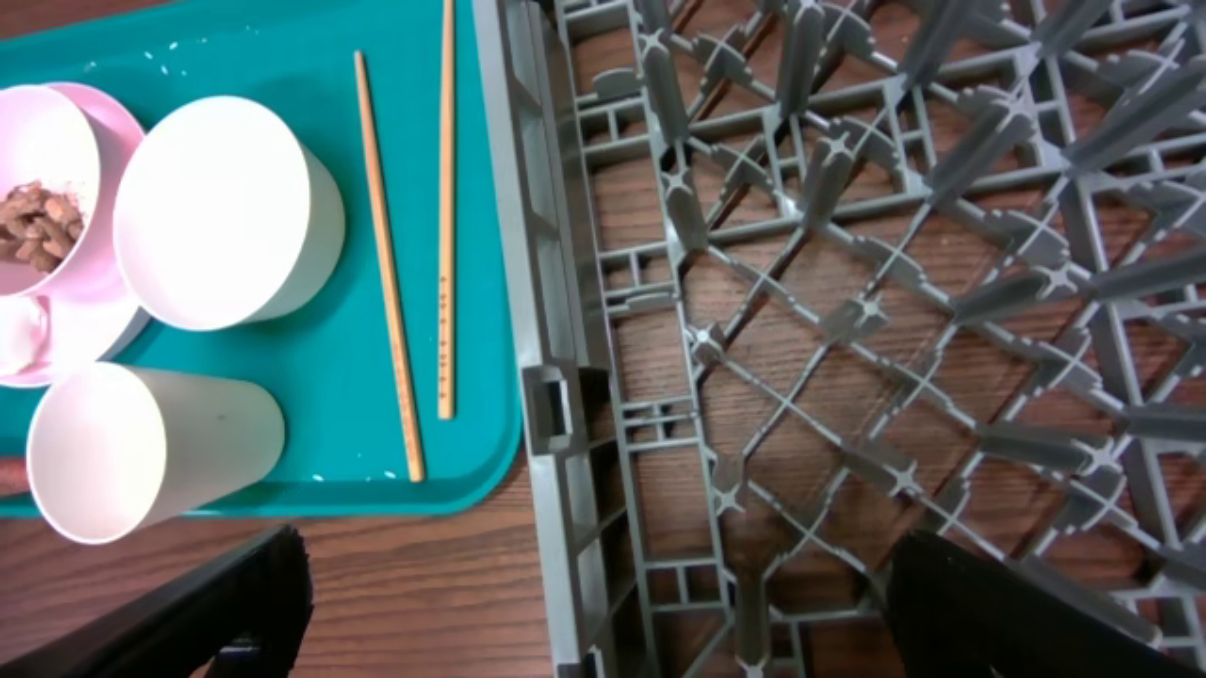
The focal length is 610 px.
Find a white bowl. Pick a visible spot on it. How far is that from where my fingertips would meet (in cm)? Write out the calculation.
Where the fingertips would meet: at (596, 561), depth ≈ 9.5 cm
White bowl: at (228, 215), depth ≈ 34.3 cm
Ahead = object depth − fingertip depth = 34.3 − 9.5 = 24.8 cm
Right of the fingertips ≈ -20.8 cm
Down from the fingertips ≈ -10.3 cm
Distance = √(ahead² + right² + down²) = √(24.8² + (-20.8)² + (-10.3)²) = 34.0 cm
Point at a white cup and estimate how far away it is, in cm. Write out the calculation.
Position in the image: (153, 439)
Edge pixels: (122, 366), (180, 511)
Span in the image = √((180 − 122)² + (511 − 366)²) = 156 px
Real span ≈ 6.8 cm
Depth = focal length × real span ÷ span in the image = 610 × 6.8 ÷ 156 = 26.6 cm
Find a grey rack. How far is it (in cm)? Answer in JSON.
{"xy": [551, 251], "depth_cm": 23.3}
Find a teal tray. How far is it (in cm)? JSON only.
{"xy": [266, 49], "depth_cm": 36.5}
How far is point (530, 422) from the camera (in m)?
0.201
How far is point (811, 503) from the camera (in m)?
0.271
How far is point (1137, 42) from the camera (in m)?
0.251
